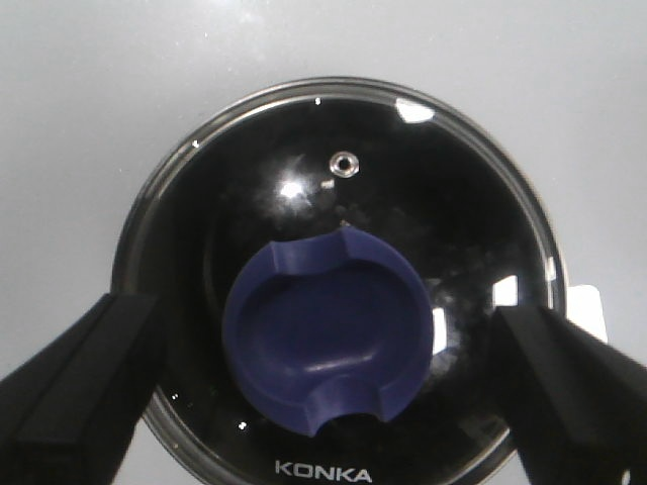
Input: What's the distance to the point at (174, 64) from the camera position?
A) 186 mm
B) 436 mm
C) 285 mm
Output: C) 285 mm
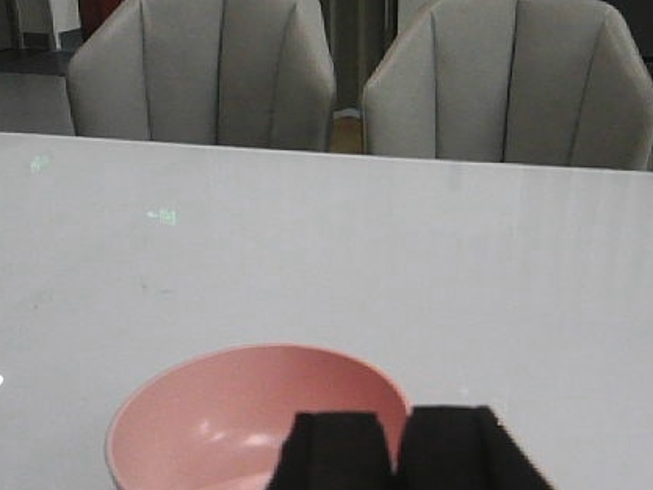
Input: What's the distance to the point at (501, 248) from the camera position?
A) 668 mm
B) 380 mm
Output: A) 668 mm
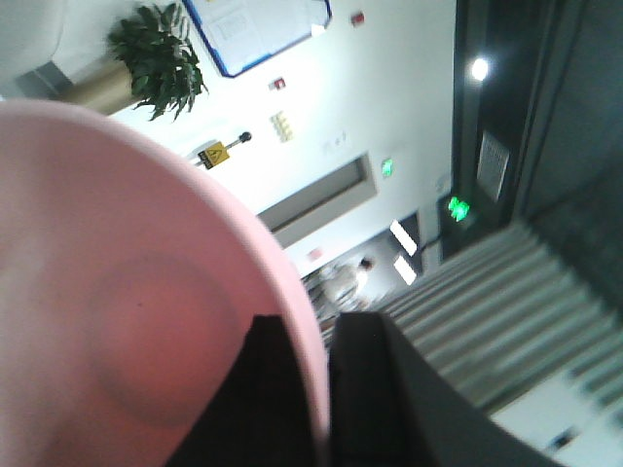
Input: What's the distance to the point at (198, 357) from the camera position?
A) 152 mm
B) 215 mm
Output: A) 152 mm
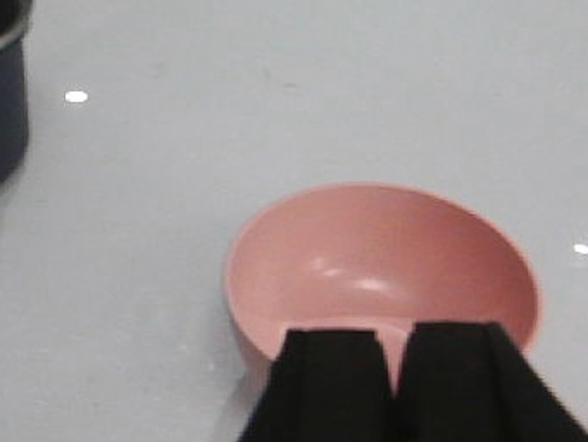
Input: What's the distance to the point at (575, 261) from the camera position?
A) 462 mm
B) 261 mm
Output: A) 462 mm
